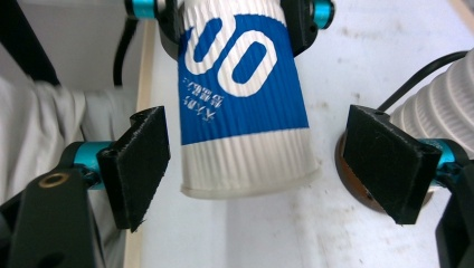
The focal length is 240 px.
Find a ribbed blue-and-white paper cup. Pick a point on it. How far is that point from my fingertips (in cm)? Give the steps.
Where the fingertips would meet: at (256, 147), depth ≈ 11.2 cm
Ribbed blue-and-white paper cup: at (246, 136), depth ≈ 9.8 cm
Ahead = object depth - fingertip depth = 9.8 - 11.2 = -1.4 cm
Right of the fingertips ≈ -0.5 cm
Down from the fingertips ≈ -0.5 cm
Total distance = √(ahead² + right² + down²) = √((-1.4)² + (-0.5)² + (-0.5)²) = 1.6 cm
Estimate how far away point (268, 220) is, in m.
0.232
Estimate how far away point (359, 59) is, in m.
0.345
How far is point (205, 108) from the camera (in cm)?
10.3
